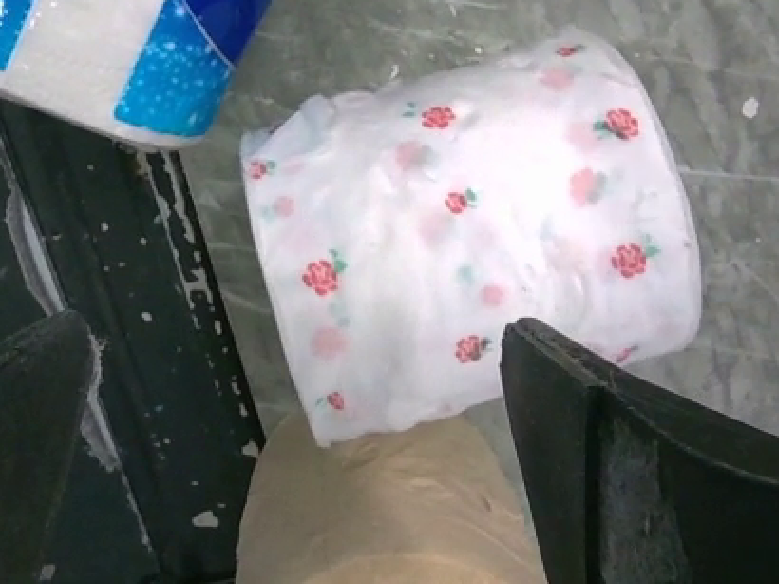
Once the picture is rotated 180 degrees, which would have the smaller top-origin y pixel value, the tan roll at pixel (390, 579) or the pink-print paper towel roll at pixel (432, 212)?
the tan roll
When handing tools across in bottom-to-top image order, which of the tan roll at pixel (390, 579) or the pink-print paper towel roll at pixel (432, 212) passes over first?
the tan roll
